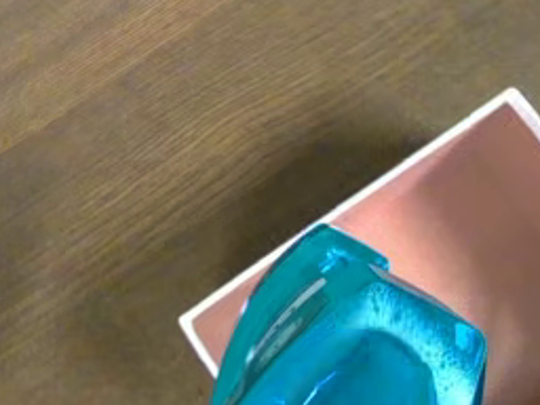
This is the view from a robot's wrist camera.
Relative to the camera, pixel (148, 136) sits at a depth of 17.0 inches.
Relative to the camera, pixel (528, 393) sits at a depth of 14.6 inches.
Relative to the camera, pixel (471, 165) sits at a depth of 15.7 inches.
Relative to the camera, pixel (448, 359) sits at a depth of 4.1 inches.
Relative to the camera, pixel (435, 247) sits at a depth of 15.5 inches.
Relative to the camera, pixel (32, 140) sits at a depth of 17.2 inches.
